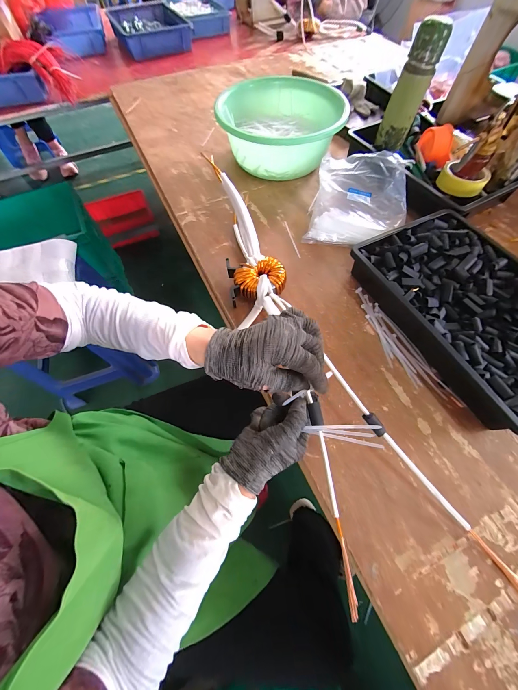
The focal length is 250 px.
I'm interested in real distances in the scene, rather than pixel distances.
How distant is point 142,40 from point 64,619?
5.554 ft

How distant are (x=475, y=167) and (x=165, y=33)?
1333 millimetres

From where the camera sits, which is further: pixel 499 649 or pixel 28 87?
pixel 28 87

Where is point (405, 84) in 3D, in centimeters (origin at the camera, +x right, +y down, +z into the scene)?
(30.5, -54.3, 50.5)

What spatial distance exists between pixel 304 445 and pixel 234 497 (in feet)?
0.336

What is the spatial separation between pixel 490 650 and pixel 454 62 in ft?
4.280

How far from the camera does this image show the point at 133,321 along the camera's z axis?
0.303 m

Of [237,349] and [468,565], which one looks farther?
[468,565]

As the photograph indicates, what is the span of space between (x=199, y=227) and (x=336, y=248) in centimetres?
31.3

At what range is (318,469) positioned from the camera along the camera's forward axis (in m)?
0.350

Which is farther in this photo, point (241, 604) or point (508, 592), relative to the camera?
point (241, 604)

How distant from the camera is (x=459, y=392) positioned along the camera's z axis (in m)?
0.389

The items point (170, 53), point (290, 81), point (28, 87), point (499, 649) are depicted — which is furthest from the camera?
point (170, 53)

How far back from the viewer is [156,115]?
2.598 feet

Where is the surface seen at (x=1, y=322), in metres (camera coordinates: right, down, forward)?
(-0.234, -0.022, 0.230)

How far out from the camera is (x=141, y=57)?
1.070m

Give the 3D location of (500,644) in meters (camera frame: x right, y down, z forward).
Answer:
(0.257, 0.318, 0.277)

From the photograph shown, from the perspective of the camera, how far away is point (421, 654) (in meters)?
0.274

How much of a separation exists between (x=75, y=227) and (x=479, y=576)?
1560 millimetres

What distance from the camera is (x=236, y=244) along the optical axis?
21.41 inches

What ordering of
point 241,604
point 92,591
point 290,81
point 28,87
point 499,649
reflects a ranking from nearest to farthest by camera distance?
point 92,591, point 499,649, point 241,604, point 290,81, point 28,87

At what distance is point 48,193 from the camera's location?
1.087 m

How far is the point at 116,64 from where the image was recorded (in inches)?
40.78
